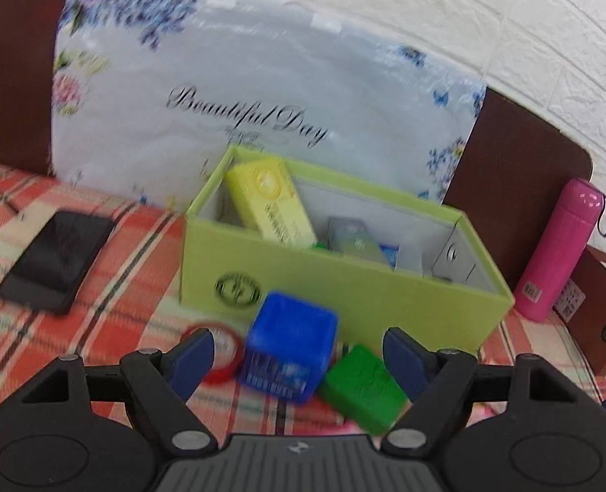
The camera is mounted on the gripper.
Ranking the spot at (x=41, y=329) and the spot at (x=58, y=221) by depth, the farther comes out as the spot at (x=58, y=221).
The spot at (x=308, y=416) and the spot at (x=58, y=221) sit about 12.0 inches from each other.
The spot at (x=409, y=103) has a depth from the camera of 13.9 inches.
distance from the spot at (x=311, y=297) to the spot at (x=409, y=103) is roughly 9.0 inches
Straight-line distance, the spot at (x=41, y=329) to the spot at (x=318, y=287): 8.7 inches.
